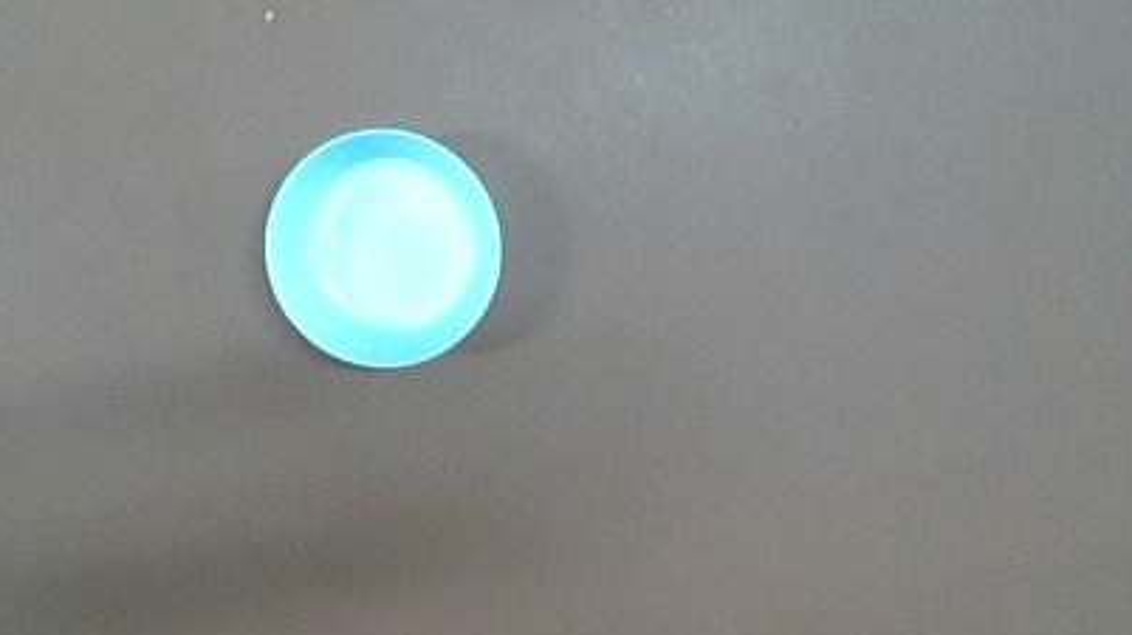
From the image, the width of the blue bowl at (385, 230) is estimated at 12.3cm.
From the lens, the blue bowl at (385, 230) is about 58.6cm away.
